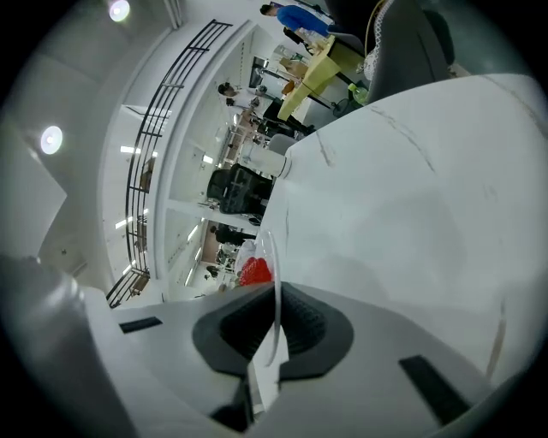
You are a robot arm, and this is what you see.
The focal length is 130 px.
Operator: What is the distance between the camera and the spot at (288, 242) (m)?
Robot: 0.32 meters
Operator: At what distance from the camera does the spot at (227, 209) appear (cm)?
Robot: 123 centimeters
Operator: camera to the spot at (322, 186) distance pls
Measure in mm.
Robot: 249 millimeters
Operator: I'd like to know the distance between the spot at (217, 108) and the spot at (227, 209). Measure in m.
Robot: 3.98 meters
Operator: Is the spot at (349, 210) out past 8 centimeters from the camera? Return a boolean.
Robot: True
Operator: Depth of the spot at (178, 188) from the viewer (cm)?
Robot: 280 centimeters
